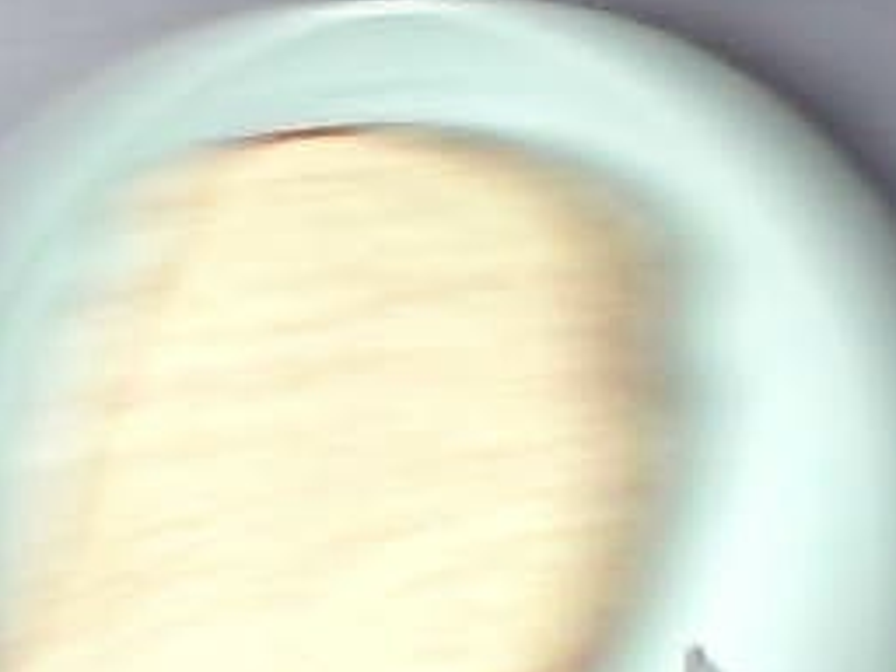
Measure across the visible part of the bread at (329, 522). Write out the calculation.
Real size ≈ 10.9 cm
Endpoints: (47, 466), (631, 582)
Size in pixels = √((631 - 47)² + (582 - 466)²) = 595 px
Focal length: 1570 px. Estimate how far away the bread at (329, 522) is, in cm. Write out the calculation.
Distance = focal length · real size / size in pixels = 1570 · 10.9 / 595 = 28.8 cm
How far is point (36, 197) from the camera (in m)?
0.325
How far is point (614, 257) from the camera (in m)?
0.272
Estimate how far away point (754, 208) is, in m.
0.267
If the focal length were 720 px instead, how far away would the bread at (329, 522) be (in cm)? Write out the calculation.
Distance = focal length · real size / size in pixels = 720 · 10.9 / 595 = 13.2 cm
